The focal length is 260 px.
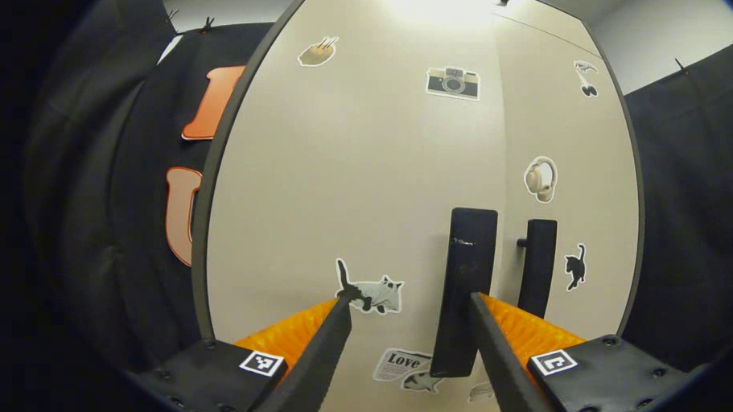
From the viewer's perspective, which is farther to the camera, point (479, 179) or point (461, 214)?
point (479, 179)

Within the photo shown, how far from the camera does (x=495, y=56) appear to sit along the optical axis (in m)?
0.225

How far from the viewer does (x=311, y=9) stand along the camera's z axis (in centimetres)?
24.6

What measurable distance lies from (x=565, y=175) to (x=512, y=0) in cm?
37.4

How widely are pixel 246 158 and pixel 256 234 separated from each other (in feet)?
0.255

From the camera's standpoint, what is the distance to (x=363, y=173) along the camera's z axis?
212 mm

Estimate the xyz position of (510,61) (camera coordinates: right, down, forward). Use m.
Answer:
(0.165, -0.194, 0.223)

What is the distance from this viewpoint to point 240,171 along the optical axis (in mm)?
216

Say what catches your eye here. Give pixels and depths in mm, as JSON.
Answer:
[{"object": "black handle", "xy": [466, 290], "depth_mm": 145}]

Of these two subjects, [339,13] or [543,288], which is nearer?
[543,288]

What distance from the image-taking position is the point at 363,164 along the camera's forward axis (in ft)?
0.699

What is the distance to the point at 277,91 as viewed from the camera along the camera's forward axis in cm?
22.6

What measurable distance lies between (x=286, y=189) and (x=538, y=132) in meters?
0.253

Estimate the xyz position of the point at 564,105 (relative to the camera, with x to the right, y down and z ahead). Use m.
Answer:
(0.229, -0.132, 0.213)

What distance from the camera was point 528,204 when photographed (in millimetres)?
201

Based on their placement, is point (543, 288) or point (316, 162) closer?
point (543, 288)

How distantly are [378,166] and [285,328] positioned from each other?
0.156 meters

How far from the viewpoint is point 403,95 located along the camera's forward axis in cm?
22.1
